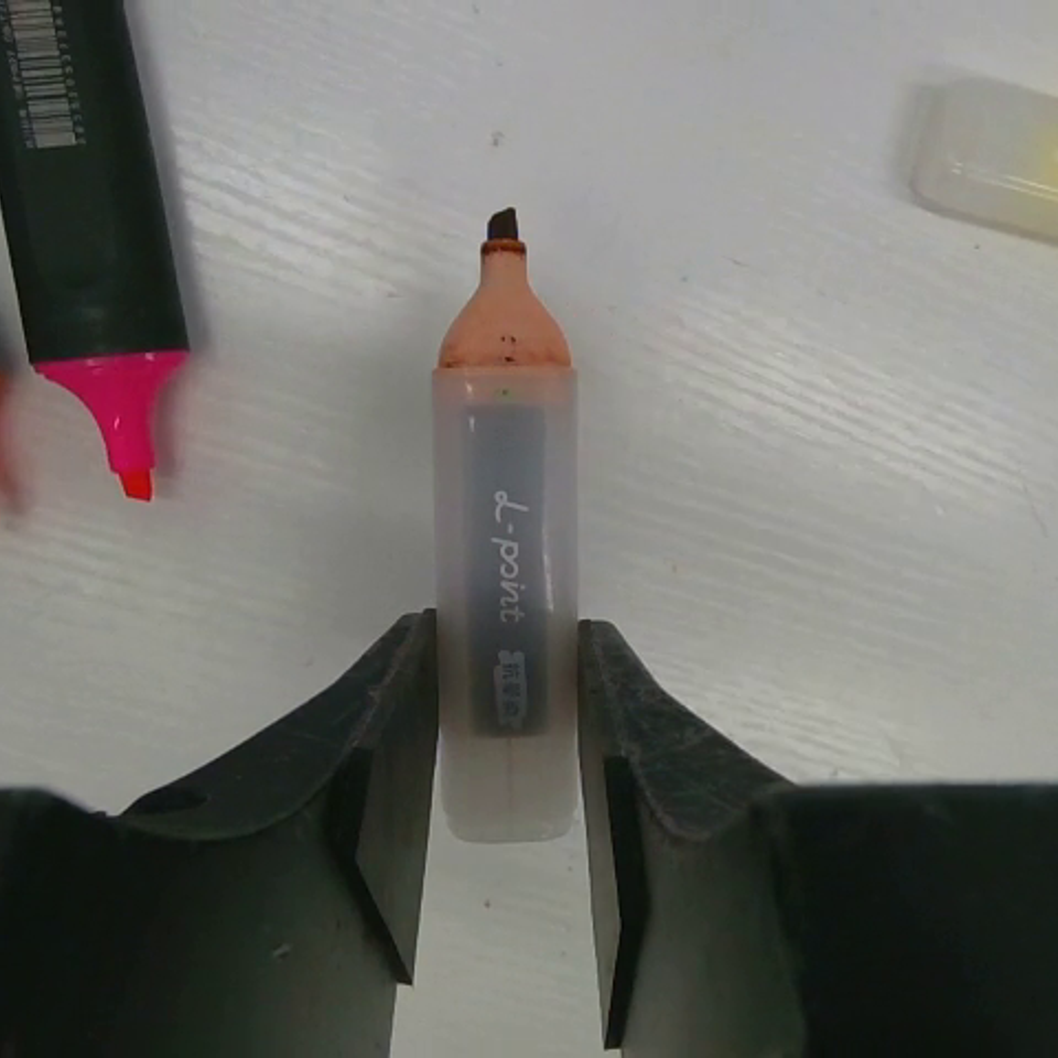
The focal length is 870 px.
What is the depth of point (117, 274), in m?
0.149
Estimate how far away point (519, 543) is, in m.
0.131
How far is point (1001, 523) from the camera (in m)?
0.192
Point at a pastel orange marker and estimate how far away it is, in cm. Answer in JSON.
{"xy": [505, 384], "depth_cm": 12.7}
